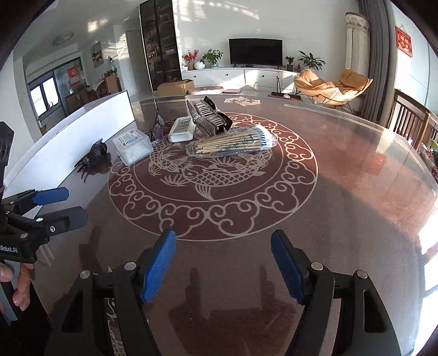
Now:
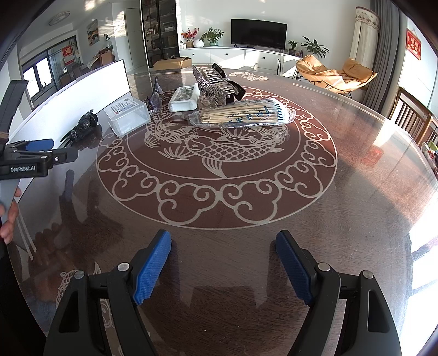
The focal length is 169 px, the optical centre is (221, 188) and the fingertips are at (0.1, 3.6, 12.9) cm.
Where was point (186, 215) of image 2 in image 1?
[180, 230]
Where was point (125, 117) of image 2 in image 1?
[131, 148]
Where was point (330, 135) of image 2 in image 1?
[313, 153]
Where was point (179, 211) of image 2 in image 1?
[176, 227]
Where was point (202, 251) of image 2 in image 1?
[191, 257]
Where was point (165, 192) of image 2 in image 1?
[165, 212]
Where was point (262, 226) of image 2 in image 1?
[240, 237]
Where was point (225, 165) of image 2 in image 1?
[213, 189]
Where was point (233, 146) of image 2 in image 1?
[221, 172]
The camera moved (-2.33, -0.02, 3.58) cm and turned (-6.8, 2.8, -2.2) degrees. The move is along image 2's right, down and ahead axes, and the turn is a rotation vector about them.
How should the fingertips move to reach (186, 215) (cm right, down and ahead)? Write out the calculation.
In image 1: (180, 230)
Lens distortion: small
Corrected for the turn = (180, 230) rotated by (6.8, -2.8, 2.2) degrees = (171, 208)
Disparity in x = 171 − 186 = -15 px
Pixels from centre = 171 − 221 = -50 px
Depth = (focal length × move right − pixels from centre × move ahead) / disparity = (169 × (-2.33) − (-50) × 3.58) / (-15) = (-393.77 − (-179)) / (-15) = -214.77 / (-15) = 14.3 cm
Right of the camera ≈ -3.1 cm
Down from the camera ≈ 2.4 cm
From the fingertips = (right, down, depth) − fingertips = (-3.1, 2.4, 14.3) − (0.1, 3.6, 12.9) = (-3.2, -1.2, 1.4) cm
Between the fingers? no
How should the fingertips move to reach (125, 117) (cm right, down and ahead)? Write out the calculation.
In image 1: (131, 148)
Lens distortion: too large to triangulate
Depth ≈ 19.3 cm
Right of the camera ≈ -13.6 cm
Down from the camera ≈ -10.0 cm
From the fingertips = (right, down, depth) − fingertips = (-13.6, -10.0, 19.3) − (0.1, 3.6, 12.9) = (-13.7, -13.6, 6.4) cm
Between the fingers? no
